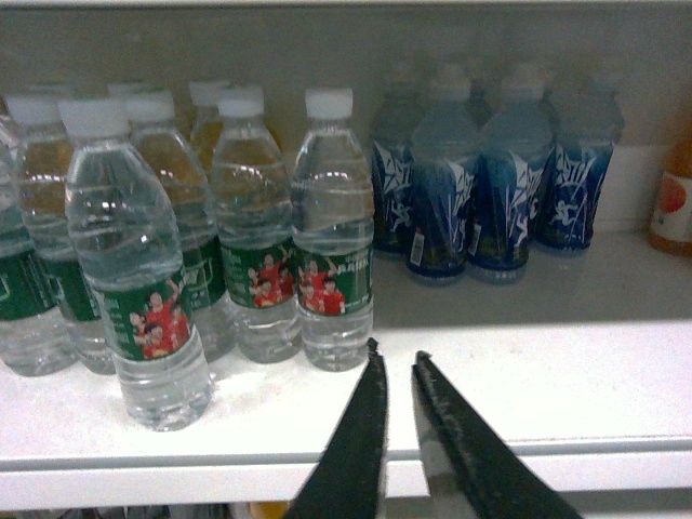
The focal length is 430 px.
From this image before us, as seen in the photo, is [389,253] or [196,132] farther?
[389,253]

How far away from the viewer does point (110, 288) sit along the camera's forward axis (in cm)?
25.4

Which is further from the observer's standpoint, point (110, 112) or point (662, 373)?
point (662, 373)

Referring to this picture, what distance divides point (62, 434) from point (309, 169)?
26.8 cm

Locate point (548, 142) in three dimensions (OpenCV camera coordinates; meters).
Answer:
(0.195, -0.126, 0.428)

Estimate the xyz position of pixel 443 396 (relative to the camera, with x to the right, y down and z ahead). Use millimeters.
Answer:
(17, 24, 81)

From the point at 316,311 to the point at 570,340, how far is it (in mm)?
245

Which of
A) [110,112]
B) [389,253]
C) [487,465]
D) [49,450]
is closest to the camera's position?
[487,465]

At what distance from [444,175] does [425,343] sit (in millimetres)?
166

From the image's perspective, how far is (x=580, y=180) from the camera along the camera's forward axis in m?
0.495

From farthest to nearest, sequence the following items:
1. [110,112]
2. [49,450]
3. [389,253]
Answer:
[389,253] > [49,450] > [110,112]

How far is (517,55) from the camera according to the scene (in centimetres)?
49.4

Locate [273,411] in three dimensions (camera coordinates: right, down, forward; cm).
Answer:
(-6.2, 11.1, 33.5)

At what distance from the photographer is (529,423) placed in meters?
0.321

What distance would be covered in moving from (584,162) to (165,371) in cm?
47.2

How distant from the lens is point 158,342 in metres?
0.275

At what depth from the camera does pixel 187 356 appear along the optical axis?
0.981ft

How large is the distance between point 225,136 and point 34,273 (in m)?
0.187

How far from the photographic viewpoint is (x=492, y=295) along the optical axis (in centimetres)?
47.4

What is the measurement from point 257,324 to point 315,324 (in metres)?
0.050

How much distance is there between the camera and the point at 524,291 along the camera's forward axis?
480 millimetres

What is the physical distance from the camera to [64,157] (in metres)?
0.298

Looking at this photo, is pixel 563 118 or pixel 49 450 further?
pixel 563 118
